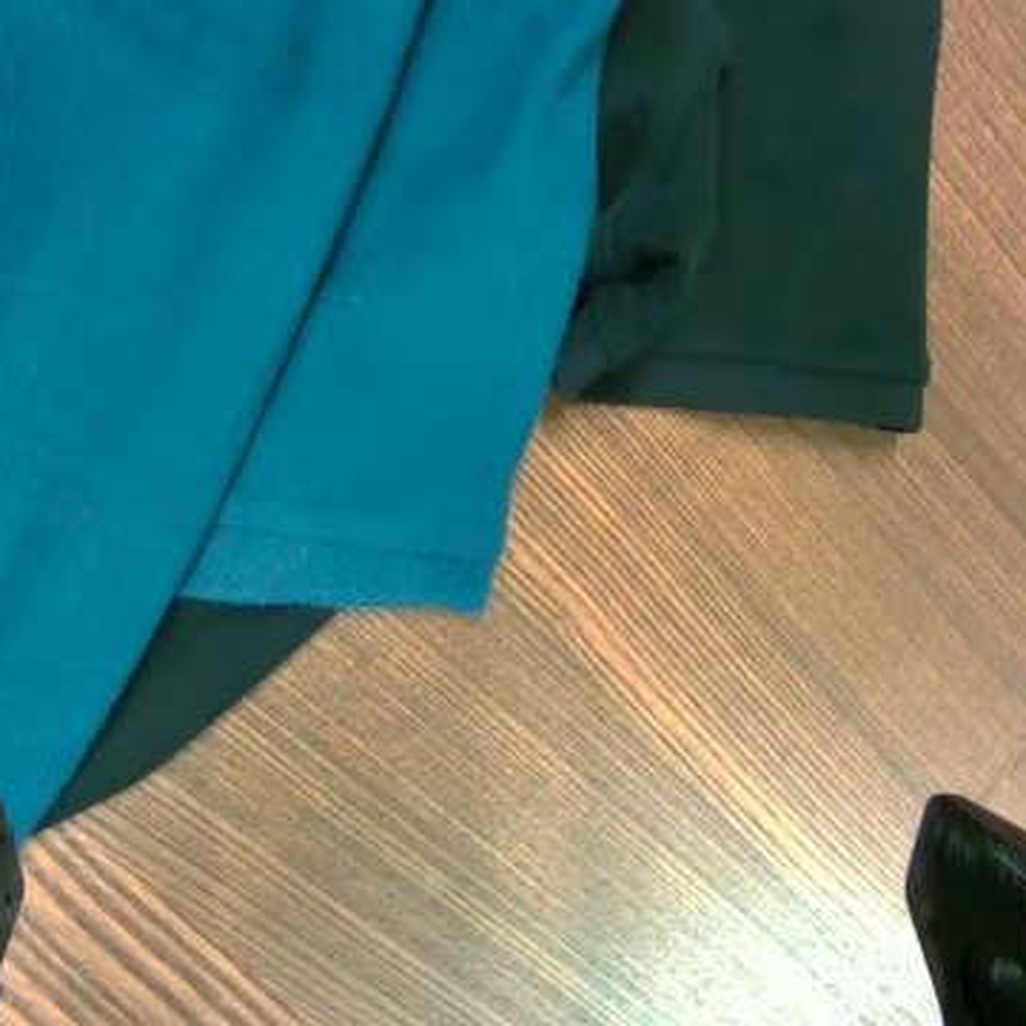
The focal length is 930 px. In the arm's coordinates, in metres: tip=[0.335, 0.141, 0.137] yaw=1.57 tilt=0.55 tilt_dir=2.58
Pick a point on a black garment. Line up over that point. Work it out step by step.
Black garment: pixel (750, 303)
Spot straight below the gripper: (287, 648)
Offset right in the picture ≈ 0.129 m
Offset up in the picture ≈ 0.097 m
Picture right, in the arm's axes = (cos(yaw), sin(yaw)) = (cos(1.57), sin(1.57)) = (0.001, 1.000)
Picture up, in the arm's axes = (-sin(yaw), cos(yaw)) = (-1.000, 0.001)
Move = offset right · picture right + offset up · picture up = 0.129 · (0.001, 1.000) + 0.097 · (-1.000, 0.001) = (-0.097, 0.129) m
Target = tip + move = (0.335, 0.141) + (-0.097, 0.129) = (0.238, 0.270) m
Length of the move = √((-0.097)² + 0.129²) = 0.161 m
Lined up already (within 0.02 m)? 0.161 ≥ 0.02, so no
